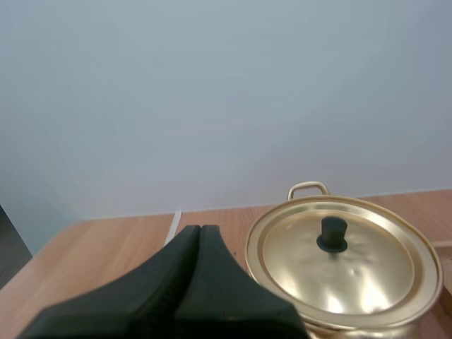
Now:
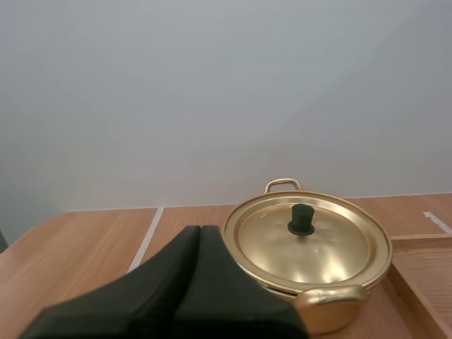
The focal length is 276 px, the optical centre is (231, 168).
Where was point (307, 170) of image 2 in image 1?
[333, 168]
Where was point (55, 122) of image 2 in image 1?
[66, 130]
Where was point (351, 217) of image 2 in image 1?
[389, 227]
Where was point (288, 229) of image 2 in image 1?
[318, 244]
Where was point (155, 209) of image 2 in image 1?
[173, 214]
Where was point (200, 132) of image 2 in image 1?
[215, 133]
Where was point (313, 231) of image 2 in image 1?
[346, 247]
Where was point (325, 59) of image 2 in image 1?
[350, 46]
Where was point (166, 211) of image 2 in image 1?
[183, 216]
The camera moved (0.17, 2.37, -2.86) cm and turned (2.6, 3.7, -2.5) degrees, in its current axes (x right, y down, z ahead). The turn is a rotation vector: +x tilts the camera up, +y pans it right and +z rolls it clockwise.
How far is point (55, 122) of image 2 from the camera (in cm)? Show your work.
In image 1: (66, 130)
Lens distortion: small
With the camera's turn undone = (66, 130) rotated by (-2.6, -3.7, 2.5) degrees = (44, 134)
Disparity in y = 134 − 122 = 12 px
Pixels from centre = 134 − 168 = -34 px
Depth = (focal length × move down − pixels from centre × move ahead) / disparity = (276 × 2.37 − (-34) × (-2.86)) / 12 = (654.12 − 97.24) / 12 = 556.88 / 12 = 46.4 cm
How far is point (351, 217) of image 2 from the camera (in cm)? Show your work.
In image 1: (389, 227)
Lens distortion: small
With the camera's turn undone = (389, 227) rotated by (-2.6, -3.7, 2.5) degrees = (365, 244)
Disparity in y = 244 − 217 = 27 px
Pixels from centre = 244 − 168 = 76 px
Depth = (focal length × move down − pixels from centre × move ahead) / disparity = (276 × 2.37 − 76 × (-2.86)) / 27 = (654.12 − (-217.36)) / 27 = 871.48 / 27 = 32.3 cm
